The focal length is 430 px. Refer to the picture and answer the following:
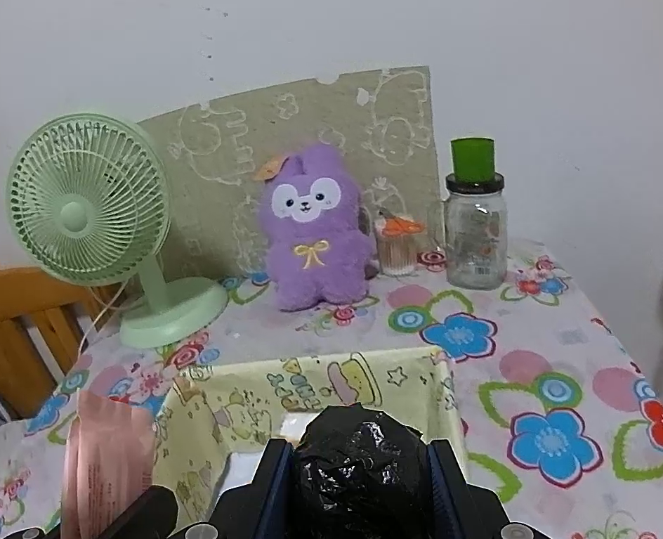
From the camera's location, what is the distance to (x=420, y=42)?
53.5cm

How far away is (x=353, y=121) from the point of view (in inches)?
23.27

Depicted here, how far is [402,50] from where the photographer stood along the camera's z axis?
0.543 metres

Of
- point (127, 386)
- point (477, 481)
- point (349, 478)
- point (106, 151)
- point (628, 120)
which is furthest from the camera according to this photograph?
point (628, 120)

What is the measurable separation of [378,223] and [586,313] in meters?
0.295

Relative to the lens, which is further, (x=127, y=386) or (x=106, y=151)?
(x=127, y=386)

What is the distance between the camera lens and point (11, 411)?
0.823m

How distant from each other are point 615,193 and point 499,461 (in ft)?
1.747

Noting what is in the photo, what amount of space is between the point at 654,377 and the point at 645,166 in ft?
1.579

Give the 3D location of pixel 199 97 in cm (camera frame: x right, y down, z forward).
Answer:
(-19.3, -25.8, 58.4)

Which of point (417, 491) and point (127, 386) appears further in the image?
point (127, 386)

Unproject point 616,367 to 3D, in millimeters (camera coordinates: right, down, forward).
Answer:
(281, 87, 351)

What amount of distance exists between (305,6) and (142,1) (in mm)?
247

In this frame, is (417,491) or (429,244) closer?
(417,491)

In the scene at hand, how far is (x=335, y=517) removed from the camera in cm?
9.1

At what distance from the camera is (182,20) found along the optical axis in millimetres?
531

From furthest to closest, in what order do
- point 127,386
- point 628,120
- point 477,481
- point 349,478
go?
point 628,120, point 127,386, point 477,481, point 349,478

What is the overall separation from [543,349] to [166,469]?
0.364 meters

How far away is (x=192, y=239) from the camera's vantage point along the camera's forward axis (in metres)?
0.679

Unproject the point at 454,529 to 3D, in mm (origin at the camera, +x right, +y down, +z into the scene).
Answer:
(24, 51, 72)

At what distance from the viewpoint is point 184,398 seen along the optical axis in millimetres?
290

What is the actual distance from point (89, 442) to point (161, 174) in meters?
0.383

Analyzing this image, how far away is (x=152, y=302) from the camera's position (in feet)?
1.903
